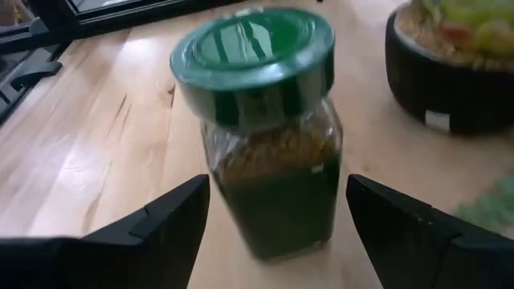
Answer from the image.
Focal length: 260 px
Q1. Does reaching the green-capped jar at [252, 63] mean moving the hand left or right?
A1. Left

